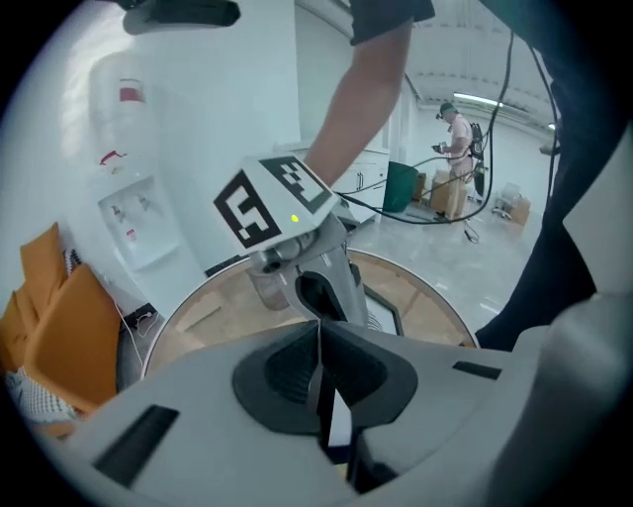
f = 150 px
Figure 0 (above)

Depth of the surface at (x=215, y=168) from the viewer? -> ~72 cm
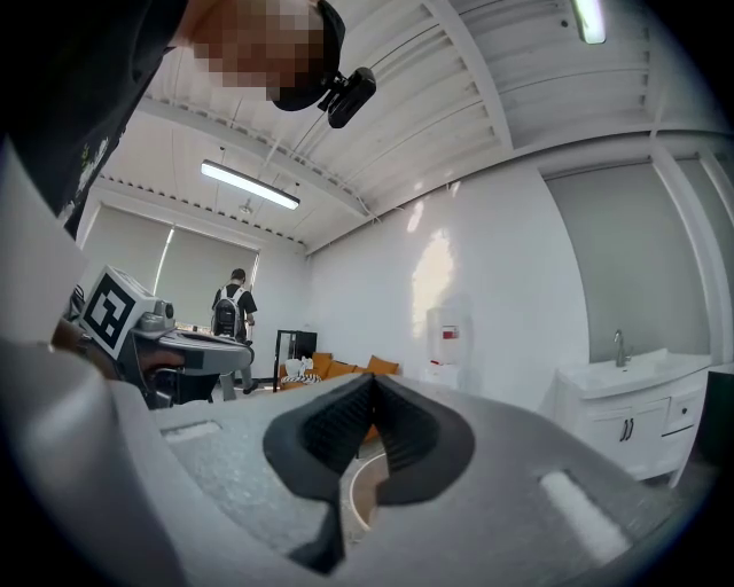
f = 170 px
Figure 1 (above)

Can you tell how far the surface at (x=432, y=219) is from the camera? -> ~188 cm
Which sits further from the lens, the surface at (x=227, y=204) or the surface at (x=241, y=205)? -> The surface at (x=227, y=204)
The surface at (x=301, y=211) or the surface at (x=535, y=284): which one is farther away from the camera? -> The surface at (x=301, y=211)
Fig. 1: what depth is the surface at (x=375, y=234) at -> ~248 cm
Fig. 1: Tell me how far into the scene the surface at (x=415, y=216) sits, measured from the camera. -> ~205 cm
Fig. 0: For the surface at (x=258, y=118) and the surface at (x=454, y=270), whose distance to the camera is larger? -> The surface at (x=454, y=270)
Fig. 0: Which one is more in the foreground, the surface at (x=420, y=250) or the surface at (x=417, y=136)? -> The surface at (x=420, y=250)
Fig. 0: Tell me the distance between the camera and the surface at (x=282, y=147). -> ~90 cm
